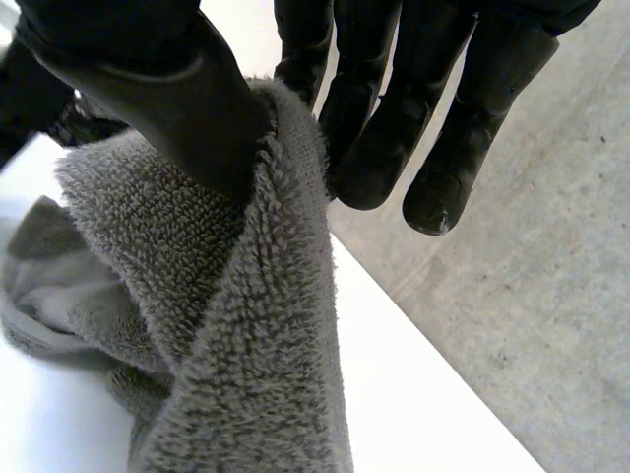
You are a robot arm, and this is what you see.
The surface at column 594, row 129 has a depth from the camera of 0.59 meters.
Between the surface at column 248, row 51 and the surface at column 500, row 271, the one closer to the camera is the surface at column 500, row 271.
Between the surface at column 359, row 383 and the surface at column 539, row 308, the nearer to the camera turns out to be the surface at column 359, row 383.
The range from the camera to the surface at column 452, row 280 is 0.70 meters.
